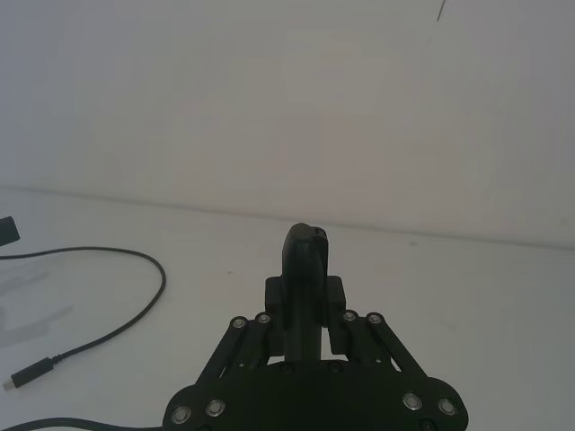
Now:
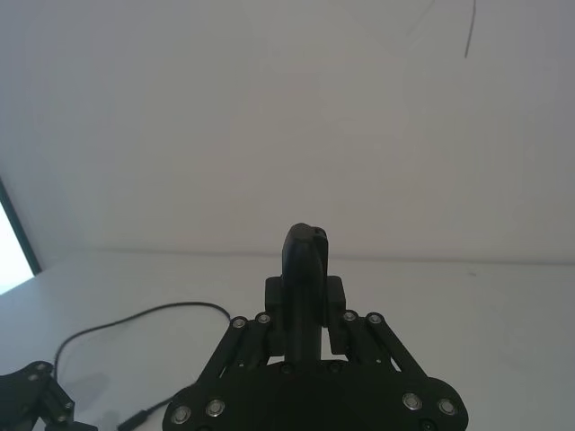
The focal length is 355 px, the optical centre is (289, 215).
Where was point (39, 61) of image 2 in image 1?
out of view
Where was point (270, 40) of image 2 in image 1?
out of view
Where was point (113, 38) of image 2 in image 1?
out of view
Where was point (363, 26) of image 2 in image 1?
out of view
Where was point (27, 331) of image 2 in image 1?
out of view
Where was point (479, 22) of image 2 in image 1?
out of view
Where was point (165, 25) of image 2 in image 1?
out of view
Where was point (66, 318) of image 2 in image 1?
out of view
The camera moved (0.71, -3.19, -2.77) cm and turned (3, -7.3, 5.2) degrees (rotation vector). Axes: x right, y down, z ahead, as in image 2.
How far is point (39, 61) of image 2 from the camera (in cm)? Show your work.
Match in image 1: out of view, so can't triangulate
Depth ~ 64.8 cm
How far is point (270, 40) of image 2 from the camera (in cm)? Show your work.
Match in image 1: out of view, so can't triangulate
Depth ~ 55.1 cm
